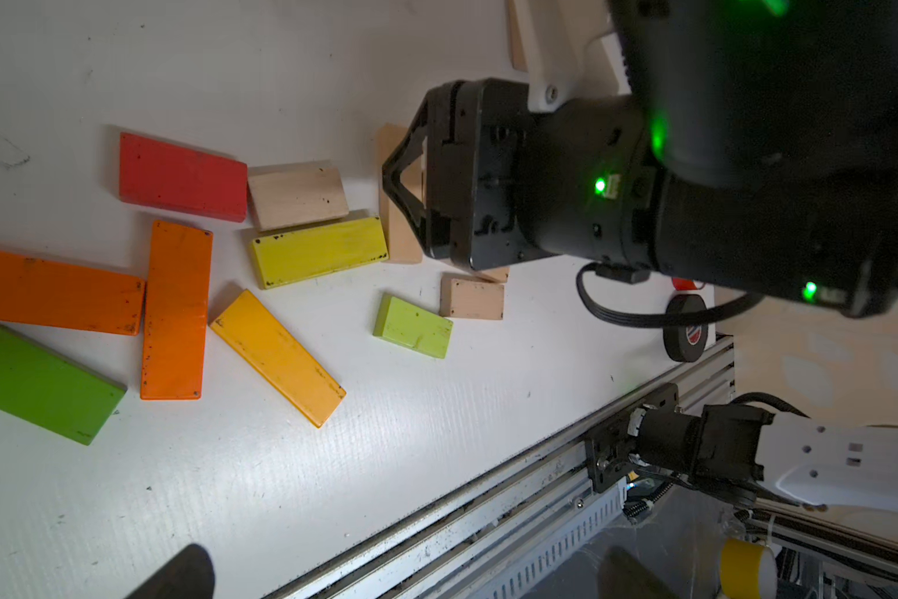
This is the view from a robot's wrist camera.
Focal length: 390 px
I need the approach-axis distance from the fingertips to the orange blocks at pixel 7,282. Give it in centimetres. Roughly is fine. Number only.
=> 11
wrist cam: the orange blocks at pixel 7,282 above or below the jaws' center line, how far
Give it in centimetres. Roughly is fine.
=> 3 up
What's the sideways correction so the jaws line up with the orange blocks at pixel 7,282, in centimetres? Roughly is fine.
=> 18 left
